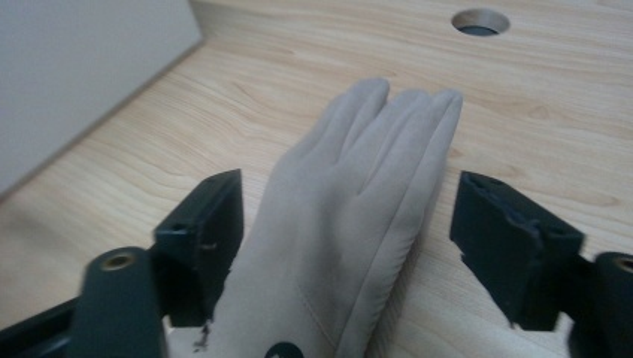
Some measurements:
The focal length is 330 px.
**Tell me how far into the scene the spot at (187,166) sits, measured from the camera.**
Approximately 22.7 centimetres

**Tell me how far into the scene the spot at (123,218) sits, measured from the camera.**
Approximately 20.6 centimetres

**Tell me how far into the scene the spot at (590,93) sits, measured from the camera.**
Approximately 22.9 centimetres

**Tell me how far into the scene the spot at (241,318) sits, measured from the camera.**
Approximately 11.2 centimetres

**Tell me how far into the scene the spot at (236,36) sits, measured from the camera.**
Approximately 32.7 centimetres

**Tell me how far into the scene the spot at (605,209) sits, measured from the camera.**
Approximately 17.5 centimetres

